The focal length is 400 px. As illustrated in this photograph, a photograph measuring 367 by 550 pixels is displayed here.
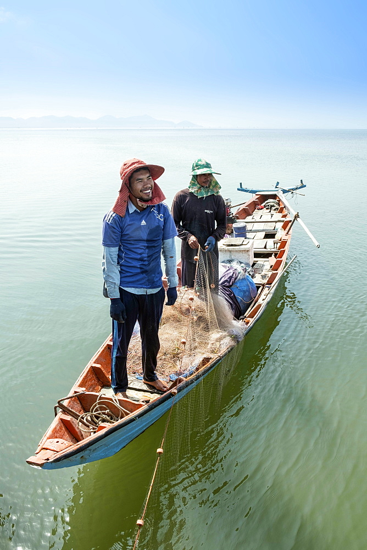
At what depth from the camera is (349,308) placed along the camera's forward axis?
7711mm

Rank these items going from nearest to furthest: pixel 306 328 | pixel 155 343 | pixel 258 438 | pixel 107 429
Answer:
1. pixel 107 429
2. pixel 155 343
3. pixel 258 438
4. pixel 306 328

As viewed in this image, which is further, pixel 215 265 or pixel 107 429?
pixel 215 265

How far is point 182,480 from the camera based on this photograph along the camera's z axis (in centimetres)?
416

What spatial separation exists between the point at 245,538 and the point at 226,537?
0.18 meters

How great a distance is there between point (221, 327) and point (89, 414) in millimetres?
2173

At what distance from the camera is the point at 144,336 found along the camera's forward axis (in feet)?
12.8

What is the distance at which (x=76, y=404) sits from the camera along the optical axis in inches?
156

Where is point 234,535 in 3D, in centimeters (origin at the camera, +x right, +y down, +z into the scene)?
(46, 234, 364)

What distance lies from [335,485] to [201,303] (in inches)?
97.1

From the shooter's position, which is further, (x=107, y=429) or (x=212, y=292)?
(x=212, y=292)

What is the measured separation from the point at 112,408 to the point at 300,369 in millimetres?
3256

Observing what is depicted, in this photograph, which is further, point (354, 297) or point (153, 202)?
point (354, 297)

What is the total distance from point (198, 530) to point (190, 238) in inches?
124

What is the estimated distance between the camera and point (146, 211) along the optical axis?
341 cm

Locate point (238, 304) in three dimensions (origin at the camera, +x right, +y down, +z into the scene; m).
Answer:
(0.82, 0.44, 6.06)

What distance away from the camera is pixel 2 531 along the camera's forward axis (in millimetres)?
3561

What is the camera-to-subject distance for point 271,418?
5.10 m

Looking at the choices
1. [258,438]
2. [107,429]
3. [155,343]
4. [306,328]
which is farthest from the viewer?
[306,328]

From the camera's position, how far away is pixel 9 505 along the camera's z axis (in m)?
3.81

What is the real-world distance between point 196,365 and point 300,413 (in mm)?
1605

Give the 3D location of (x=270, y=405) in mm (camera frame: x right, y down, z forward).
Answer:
(1151, 1718, 5344)

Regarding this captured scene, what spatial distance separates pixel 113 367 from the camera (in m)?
3.93
